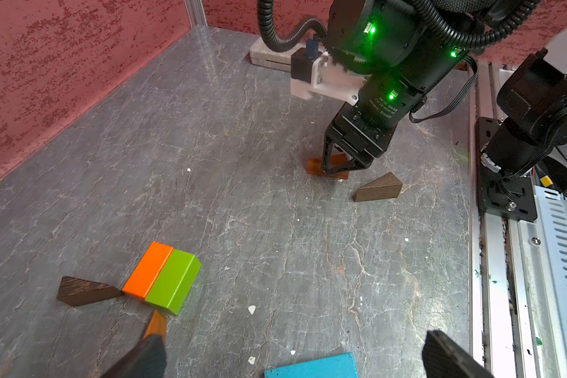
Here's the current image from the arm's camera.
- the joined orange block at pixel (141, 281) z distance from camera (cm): 29.9
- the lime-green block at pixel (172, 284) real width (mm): 38
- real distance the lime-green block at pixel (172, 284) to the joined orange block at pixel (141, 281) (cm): 3.7
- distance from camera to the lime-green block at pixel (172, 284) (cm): 29.7
